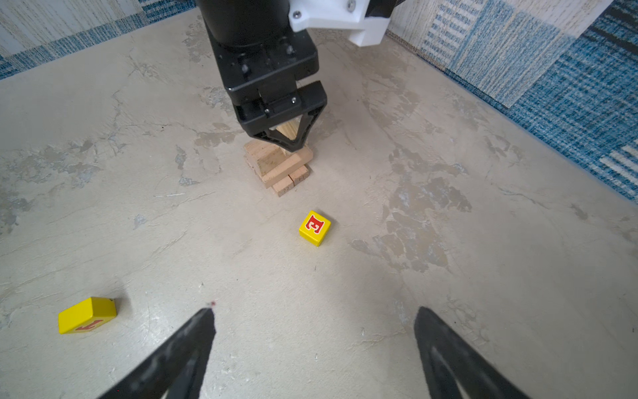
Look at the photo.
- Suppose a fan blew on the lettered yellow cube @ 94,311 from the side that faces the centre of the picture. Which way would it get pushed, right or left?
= left
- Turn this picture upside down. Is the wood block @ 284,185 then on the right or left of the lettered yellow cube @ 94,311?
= left
